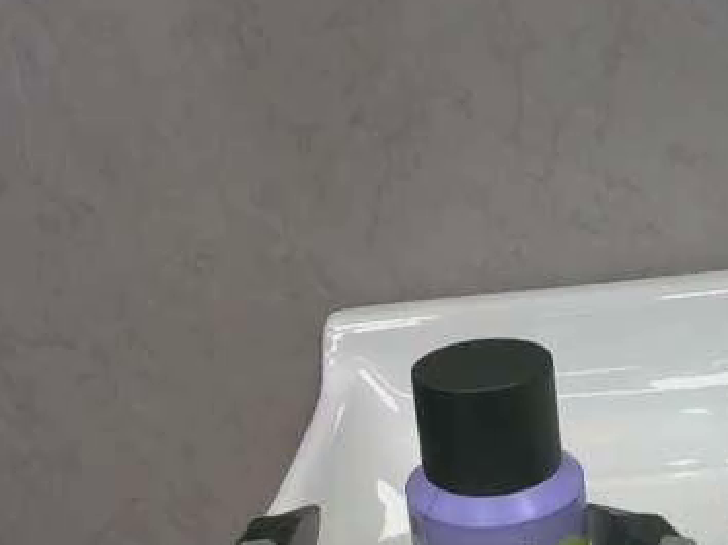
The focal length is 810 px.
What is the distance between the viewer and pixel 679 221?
40.3 cm

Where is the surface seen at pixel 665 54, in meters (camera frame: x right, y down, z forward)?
(0.144, -0.103, 0.385)

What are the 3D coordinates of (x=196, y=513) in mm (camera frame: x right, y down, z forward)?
(-102, 147, 487)

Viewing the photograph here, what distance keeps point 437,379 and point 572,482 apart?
0.136ft

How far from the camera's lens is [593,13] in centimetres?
38.5

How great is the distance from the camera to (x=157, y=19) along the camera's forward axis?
1.362 feet

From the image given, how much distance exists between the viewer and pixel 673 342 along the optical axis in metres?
0.380

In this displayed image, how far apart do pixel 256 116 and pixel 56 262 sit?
5.56 inches

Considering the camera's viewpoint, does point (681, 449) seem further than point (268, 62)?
No

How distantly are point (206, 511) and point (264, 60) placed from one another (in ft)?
0.866

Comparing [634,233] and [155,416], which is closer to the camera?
[634,233]

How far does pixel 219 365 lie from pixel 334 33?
7.44 inches

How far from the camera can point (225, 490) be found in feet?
1.574

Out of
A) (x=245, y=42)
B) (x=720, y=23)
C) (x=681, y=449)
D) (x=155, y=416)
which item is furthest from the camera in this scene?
(x=155, y=416)

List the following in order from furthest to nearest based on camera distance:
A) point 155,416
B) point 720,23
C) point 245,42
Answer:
point 155,416
point 245,42
point 720,23

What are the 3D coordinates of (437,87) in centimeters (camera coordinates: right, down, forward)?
(3.7, -9.0, 40.4)

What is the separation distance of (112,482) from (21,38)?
0.254m

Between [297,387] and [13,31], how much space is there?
233 millimetres

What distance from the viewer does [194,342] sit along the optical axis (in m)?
0.457

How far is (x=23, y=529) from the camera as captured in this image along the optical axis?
0.508 metres

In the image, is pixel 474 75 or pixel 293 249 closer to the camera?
pixel 474 75

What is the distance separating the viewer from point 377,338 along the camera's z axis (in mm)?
409

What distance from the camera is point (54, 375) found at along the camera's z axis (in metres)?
0.476
